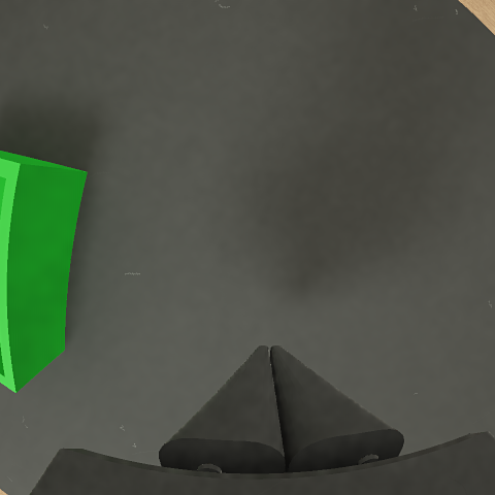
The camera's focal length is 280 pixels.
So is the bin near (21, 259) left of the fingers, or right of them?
I'd say left.

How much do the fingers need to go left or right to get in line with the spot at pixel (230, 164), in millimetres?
Probably 18 millimetres to the left.

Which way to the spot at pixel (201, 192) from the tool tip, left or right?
I'd say left.

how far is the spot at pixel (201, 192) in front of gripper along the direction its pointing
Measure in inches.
About 1.7 inches along the axis.

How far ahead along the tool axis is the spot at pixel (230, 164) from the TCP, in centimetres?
About 4.3 centimetres.

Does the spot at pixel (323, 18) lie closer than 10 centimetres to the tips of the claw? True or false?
false

